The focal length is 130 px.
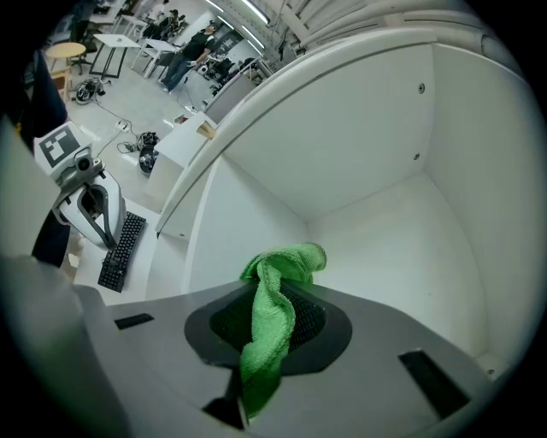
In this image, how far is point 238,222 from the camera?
12.9 cm

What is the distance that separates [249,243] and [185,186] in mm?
151

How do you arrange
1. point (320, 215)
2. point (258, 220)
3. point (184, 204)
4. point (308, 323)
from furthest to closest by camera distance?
1. point (320, 215)
2. point (184, 204)
3. point (258, 220)
4. point (308, 323)

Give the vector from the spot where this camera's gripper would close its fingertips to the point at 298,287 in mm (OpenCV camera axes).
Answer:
(24, -4, -23)

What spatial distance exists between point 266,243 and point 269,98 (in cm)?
16.3

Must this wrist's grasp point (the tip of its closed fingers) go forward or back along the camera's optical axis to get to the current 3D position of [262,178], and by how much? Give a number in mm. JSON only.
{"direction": "forward", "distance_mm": 83}

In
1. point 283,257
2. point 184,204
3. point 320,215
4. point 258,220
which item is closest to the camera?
point 283,257

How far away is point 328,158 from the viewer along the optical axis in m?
0.173

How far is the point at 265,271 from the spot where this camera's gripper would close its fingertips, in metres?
0.014

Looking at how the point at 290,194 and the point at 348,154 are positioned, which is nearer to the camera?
the point at 348,154

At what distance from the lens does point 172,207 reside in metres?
0.222

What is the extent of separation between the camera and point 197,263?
8.1cm

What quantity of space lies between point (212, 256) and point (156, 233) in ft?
1.121

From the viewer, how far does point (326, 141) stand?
0.496 ft

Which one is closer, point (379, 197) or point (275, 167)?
point (275, 167)

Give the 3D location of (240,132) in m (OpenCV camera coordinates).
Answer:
(-0.039, -0.100, 0.134)

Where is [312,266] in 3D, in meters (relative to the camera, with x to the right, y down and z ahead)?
(0.033, 0.043, 0.106)

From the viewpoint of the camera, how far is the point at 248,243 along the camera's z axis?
0.131 metres

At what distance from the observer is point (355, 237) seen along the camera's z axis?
23.3 centimetres

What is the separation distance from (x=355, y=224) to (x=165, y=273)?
18.61 inches

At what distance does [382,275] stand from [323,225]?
6.16 inches

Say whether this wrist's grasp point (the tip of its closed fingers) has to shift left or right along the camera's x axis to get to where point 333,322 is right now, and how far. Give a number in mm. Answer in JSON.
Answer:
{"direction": "right", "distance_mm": 32}

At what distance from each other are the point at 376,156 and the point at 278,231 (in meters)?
0.203

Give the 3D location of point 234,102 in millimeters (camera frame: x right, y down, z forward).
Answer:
(-654, -1911, 1680)

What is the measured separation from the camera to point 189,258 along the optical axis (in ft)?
0.267

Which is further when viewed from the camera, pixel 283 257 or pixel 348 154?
pixel 348 154

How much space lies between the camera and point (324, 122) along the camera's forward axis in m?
0.130
